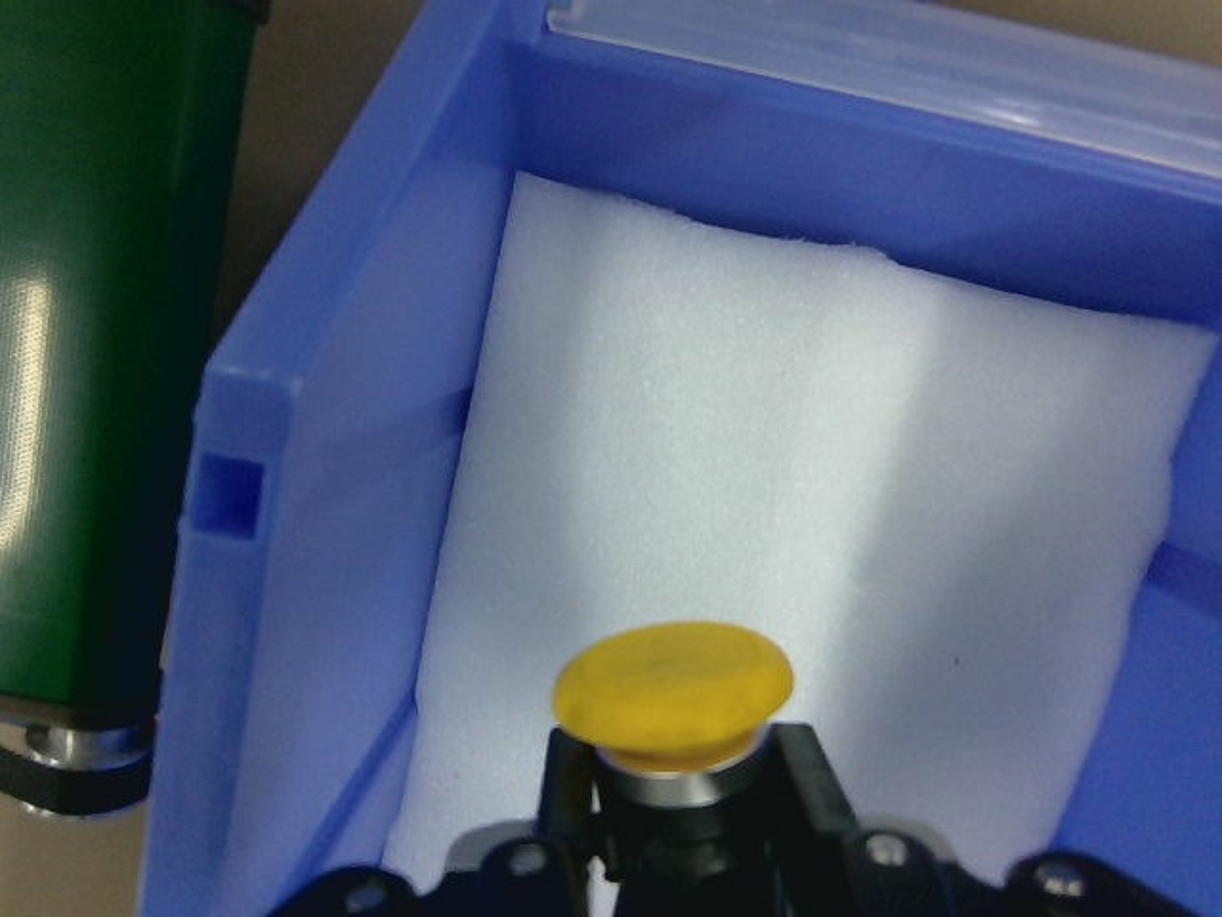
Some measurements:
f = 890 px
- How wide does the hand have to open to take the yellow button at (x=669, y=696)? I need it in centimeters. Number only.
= 3.9
